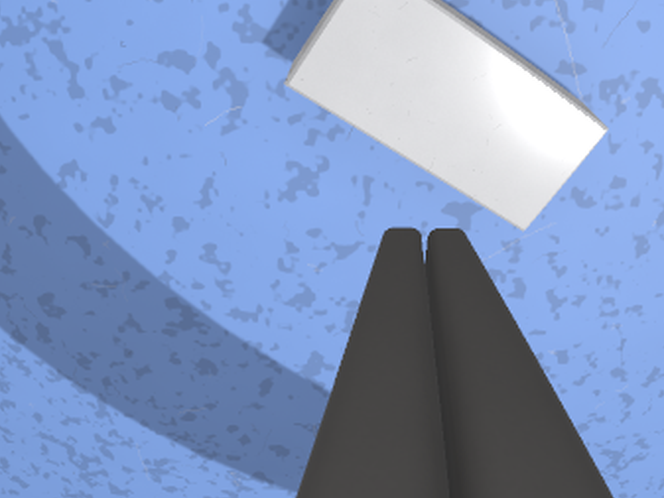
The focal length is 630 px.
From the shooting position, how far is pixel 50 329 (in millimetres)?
295

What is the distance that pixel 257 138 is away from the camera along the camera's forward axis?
236mm

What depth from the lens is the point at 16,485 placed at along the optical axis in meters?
0.374

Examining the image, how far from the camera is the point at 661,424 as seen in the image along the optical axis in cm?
31.8

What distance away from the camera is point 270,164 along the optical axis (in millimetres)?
242

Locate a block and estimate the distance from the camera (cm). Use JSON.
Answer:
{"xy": [444, 93], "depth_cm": 19.5}

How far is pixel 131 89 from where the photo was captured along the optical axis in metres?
0.228

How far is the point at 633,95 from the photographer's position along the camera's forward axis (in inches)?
8.65
